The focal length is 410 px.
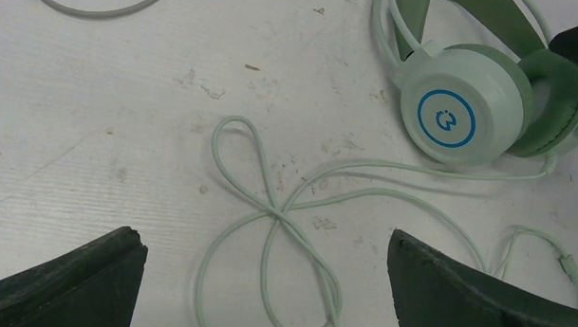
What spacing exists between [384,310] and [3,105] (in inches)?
12.62

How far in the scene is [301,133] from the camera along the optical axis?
0.35 meters

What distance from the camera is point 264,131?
334 mm

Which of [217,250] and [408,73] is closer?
[217,250]

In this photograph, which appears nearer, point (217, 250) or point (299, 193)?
point (217, 250)

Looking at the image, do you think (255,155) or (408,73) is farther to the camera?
(408,73)

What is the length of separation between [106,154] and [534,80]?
36.4 centimetres

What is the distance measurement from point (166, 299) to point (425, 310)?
0.698ft

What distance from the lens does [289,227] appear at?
314 mm

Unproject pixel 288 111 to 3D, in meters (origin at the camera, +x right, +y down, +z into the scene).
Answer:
(-0.001, -0.043, 0.346)

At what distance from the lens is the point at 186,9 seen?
331mm

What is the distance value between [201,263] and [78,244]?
83 mm

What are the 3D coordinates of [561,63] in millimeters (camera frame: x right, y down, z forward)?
(231, -85, 358)

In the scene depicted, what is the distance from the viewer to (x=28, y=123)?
0.27 meters

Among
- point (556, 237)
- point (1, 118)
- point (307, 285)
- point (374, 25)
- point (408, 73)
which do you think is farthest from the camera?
point (556, 237)

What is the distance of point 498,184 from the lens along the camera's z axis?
42.1 centimetres

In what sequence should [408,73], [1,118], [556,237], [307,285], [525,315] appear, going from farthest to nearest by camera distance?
[556,237]
[408,73]
[307,285]
[1,118]
[525,315]

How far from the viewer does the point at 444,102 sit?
335 millimetres

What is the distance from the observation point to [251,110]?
0.33m

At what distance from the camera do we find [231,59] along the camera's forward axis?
13.25 inches

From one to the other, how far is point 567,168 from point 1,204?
1.772ft

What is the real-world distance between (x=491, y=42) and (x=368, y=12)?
0.16 metres

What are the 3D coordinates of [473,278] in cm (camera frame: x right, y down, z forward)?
(4.3, 2.7, 9.6)
